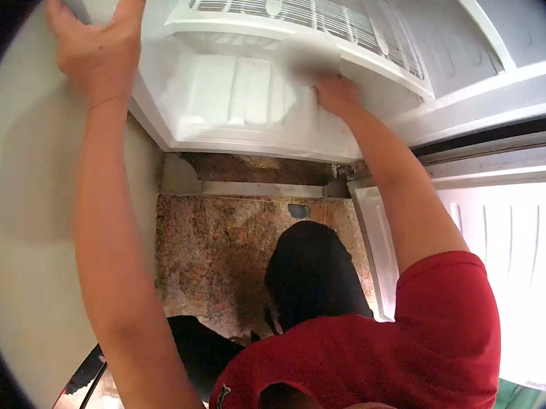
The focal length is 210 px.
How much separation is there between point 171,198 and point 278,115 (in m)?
0.385

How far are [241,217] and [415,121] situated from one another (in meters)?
0.516

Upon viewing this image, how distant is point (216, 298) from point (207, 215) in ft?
0.876

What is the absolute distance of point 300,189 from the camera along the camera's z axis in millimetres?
576

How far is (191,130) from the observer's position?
383 millimetres

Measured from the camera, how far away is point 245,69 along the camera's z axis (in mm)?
415

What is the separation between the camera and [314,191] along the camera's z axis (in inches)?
23.09

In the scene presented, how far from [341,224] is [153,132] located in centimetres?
63.2

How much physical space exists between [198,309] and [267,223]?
1.215ft

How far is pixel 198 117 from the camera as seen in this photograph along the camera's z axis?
0.386m

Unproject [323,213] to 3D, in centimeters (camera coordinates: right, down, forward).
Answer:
(16.9, 3.2, 69.7)

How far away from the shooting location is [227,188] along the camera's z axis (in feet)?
1.703

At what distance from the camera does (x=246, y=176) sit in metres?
0.658

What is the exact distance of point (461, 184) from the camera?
215 mm

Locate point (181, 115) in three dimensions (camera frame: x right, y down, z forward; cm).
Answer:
(-19.0, -18.2, 37.4)

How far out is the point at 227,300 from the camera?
61.4 centimetres

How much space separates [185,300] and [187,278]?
0.257 ft

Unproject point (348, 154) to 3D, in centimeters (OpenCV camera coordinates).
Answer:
(18.6, -12.5, 48.7)
